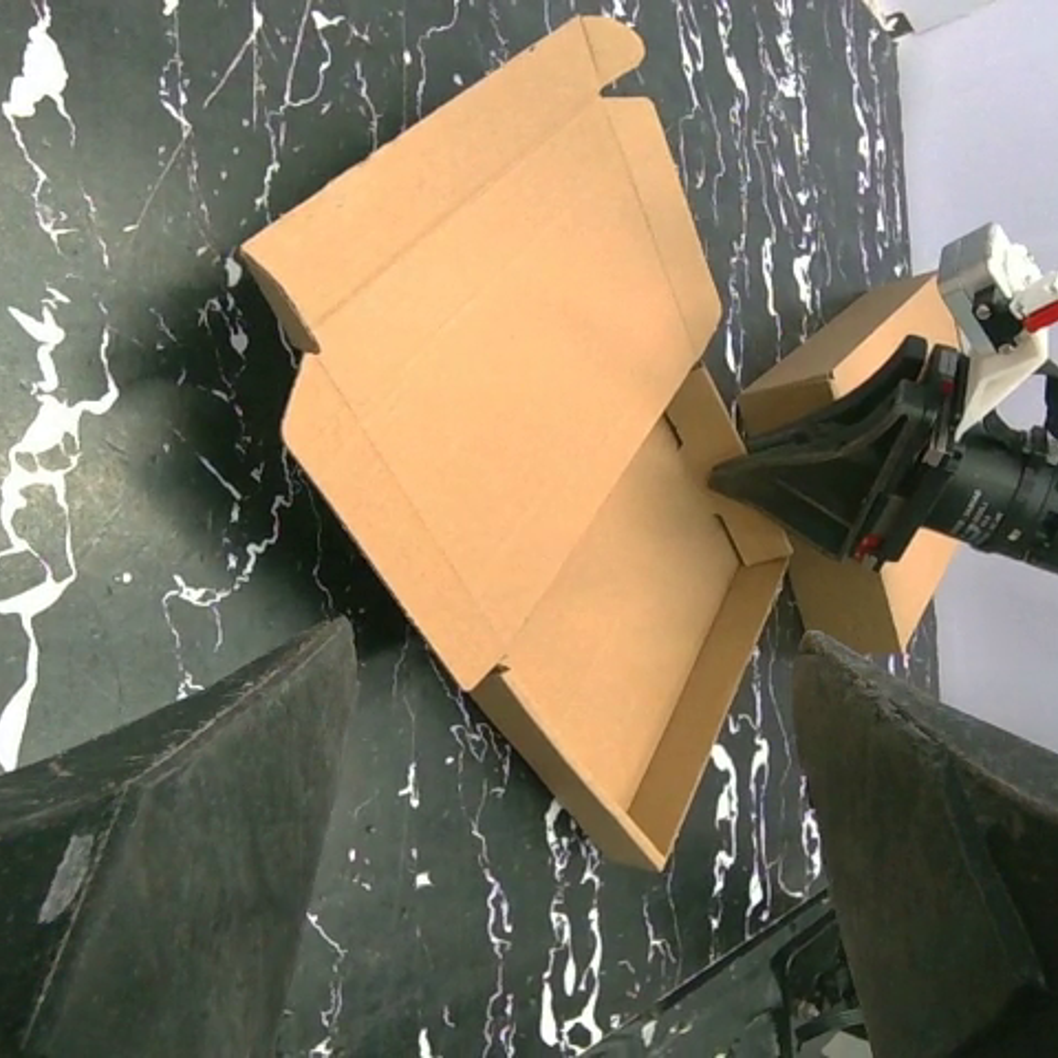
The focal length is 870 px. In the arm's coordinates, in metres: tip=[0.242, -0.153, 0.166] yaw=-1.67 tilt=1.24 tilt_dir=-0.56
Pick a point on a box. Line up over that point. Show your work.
Box: pixel (494, 296)
Where the gripper would land: (147, 646)
Offset right in the picture ≈ 0.089 m
Offset up in the picture ≈ 0.122 m
Picture right, in the arm's axes = (cos(yaw), sin(yaw)) = (cos(-1.67), sin(-1.67)) = (-0.099, -0.995)
Picture up, in the arm's axes = (-sin(yaw), cos(yaw)) = (0.995, -0.099)
Move = offset right × picture right + offset up × picture up = 0.089 × (-0.099, -0.995) + 0.122 × (0.995, -0.099) = (0.113, -0.101) m
Goal = tip + move = (0.242, -0.153) + (0.113, -0.101) = (0.355, -0.254) m
Length of the move = √(0.113² + (-0.101)²) = 0.152 m
Lined up before the move (within 0.02 m)? 0.152 ≥ 0.02, so no
